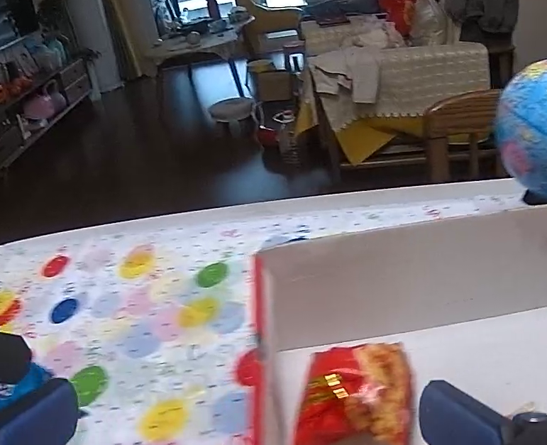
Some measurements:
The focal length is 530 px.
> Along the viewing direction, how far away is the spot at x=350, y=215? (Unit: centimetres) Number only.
66.4
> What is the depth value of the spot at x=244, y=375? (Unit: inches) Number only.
18.0
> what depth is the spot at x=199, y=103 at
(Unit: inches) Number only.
150.7
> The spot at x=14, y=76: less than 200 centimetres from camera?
No
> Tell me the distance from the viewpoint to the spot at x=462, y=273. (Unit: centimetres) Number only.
44.0
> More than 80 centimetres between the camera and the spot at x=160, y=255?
No
